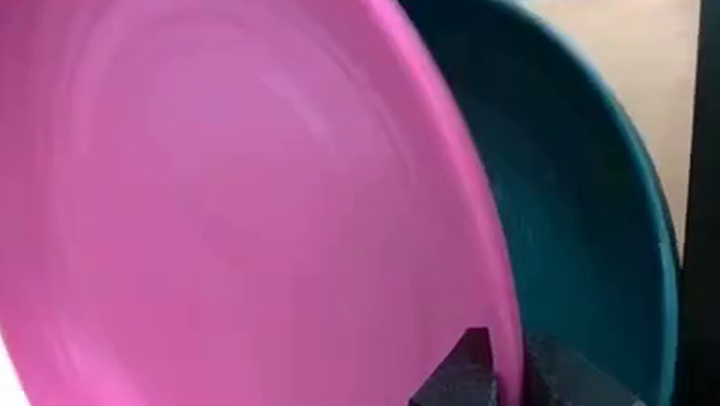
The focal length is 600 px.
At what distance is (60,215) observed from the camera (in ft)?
0.657

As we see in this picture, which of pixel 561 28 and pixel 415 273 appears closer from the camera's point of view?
pixel 415 273

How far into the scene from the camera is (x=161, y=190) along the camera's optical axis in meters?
0.173

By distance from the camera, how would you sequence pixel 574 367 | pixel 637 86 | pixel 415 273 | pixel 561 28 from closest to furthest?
pixel 574 367 → pixel 415 273 → pixel 637 86 → pixel 561 28

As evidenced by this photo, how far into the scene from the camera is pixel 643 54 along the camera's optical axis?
166 millimetres

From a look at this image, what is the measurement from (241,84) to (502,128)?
0.229 feet

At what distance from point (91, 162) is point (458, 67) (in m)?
0.110

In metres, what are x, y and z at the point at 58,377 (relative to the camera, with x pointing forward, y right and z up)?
(0.201, -0.094, -0.056)

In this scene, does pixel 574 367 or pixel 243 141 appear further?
pixel 243 141

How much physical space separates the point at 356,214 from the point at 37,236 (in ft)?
0.409

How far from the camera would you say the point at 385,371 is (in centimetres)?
13.0

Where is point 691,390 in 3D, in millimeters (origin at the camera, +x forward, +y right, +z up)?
(110, 67, -37)

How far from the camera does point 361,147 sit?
124mm

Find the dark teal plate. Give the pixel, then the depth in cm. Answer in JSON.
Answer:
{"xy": [598, 234], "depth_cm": 14.0}

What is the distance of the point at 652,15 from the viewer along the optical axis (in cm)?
16.7

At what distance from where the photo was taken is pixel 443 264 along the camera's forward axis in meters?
0.112

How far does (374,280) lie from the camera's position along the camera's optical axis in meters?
0.129

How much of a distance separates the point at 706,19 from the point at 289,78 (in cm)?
9.2
